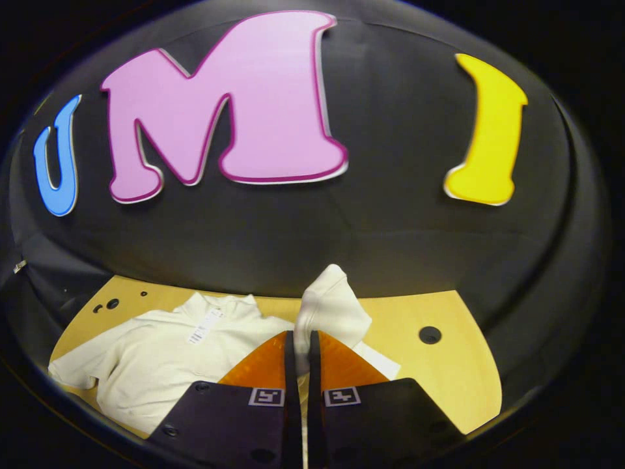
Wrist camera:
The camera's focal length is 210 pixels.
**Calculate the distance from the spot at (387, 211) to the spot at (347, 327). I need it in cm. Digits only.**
18.9

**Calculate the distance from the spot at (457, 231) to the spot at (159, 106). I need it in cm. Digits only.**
50.2

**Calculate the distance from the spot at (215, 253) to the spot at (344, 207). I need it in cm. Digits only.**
23.5

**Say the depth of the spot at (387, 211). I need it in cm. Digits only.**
28.3

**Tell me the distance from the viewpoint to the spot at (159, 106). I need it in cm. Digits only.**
15.6

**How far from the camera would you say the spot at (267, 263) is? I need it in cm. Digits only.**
36.2

